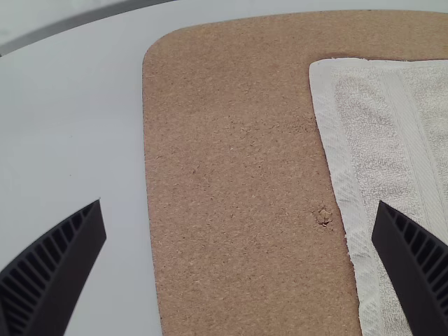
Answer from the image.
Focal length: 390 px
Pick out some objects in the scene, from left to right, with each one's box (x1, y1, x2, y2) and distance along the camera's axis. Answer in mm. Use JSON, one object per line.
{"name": "brown cork mat", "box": [143, 11, 448, 336], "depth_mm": 260}
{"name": "white towel", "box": [309, 59, 448, 336], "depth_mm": 283}

